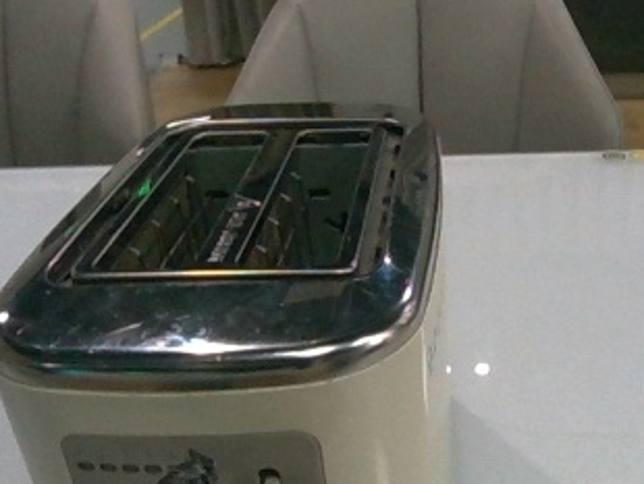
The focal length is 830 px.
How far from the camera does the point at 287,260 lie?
0.39 metres

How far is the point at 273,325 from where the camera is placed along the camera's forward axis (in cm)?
27.0

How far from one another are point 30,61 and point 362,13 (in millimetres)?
418

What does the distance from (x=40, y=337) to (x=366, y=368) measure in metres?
0.10

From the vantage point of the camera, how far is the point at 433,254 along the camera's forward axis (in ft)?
1.03

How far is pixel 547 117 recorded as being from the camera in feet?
3.22

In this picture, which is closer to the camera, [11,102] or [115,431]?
[115,431]

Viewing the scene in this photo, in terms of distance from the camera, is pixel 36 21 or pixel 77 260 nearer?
pixel 77 260

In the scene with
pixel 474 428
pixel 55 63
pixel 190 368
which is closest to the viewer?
pixel 190 368

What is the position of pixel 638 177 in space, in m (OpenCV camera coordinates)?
(0.314, -0.065, 0.790)

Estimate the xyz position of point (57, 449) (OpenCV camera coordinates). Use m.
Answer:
(-0.086, 0.069, 0.284)

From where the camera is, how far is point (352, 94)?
1055 millimetres

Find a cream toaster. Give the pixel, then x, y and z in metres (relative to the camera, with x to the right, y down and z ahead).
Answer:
[231,397], at (-0.027, 0.049, 0.262)

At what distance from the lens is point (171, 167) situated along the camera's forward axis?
409 mm

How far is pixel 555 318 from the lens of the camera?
1.935ft

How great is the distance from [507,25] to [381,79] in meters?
0.17

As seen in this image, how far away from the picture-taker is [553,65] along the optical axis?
0.97 m

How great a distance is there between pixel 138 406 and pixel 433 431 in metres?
0.12
